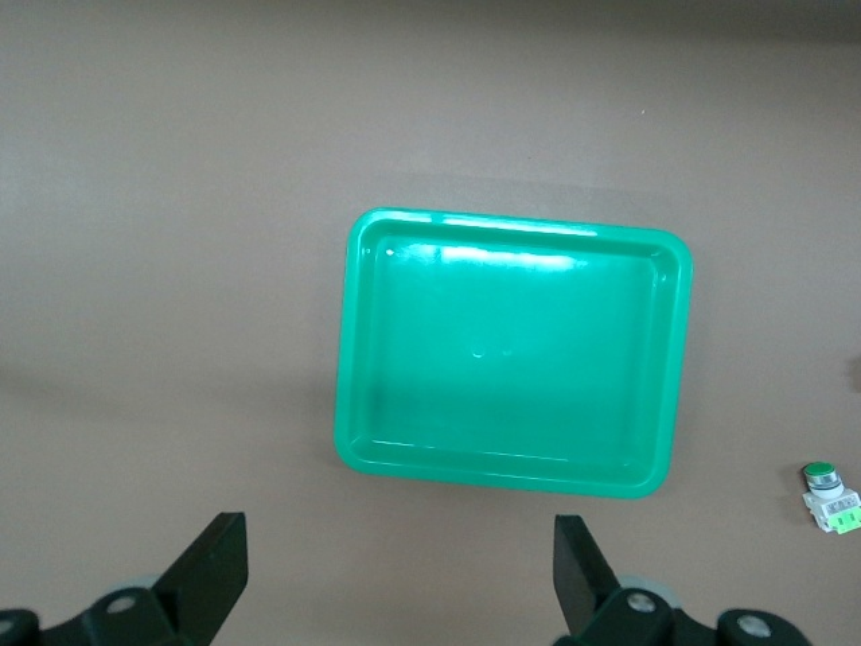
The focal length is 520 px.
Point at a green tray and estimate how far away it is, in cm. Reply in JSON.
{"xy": [518, 225], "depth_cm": 50.1}
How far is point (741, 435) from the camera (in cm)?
53.2
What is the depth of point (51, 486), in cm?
56.6
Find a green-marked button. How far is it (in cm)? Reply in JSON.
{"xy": [830, 491], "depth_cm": 51.0}
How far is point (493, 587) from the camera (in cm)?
55.3
